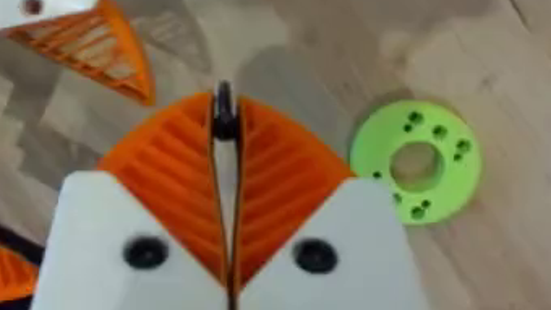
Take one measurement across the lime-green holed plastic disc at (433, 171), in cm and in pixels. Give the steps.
Physical span ≈ 9.3 cm
Endpoints: (376, 112), (466, 205)
Apparent span = √((466 − 376)² + (205 − 112)²) = 129 px
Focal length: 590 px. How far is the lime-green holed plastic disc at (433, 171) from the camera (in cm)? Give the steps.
Depth = focal length × physical span / apparent span = 590 × 9.3 / 129 = 42.5 cm
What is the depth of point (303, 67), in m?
0.435
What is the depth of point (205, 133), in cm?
18.0
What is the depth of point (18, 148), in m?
0.470
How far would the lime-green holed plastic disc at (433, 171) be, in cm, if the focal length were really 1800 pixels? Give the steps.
Depth = focal length × physical span / apparent span = 1800 × 9.3 / 129 = 129.8 cm
